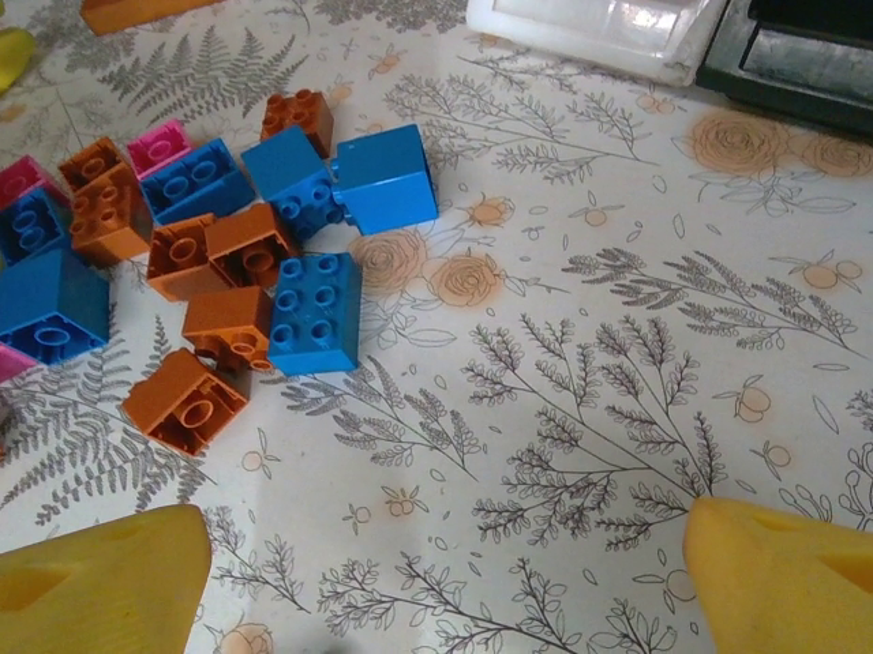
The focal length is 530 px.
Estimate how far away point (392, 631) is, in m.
0.174
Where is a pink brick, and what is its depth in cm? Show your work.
Location: (165, 143)
Endpoints: (132, 161), (186, 135)
Span in pixels = √((186 − 132)² + (161 − 135)²) = 60 px
Actual span ≈ 3.3 cm
Depth = focal length × actual span / span in pixels = 530 × 3.3 / 60 = 29.1 cm
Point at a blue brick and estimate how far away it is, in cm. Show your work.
Location: (317, 309)
Endpoints: (312, 372), (318, 255)
Span in pixels = √((318 − 312)² + (372 − 255)²) = 117 px
Actual span ≈ 4.9 cm
Depth = focal length × actual span / span in pixels = 530 × 4.9 / 117 = 22.2 cm
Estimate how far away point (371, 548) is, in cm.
18.8
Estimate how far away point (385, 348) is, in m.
0.226
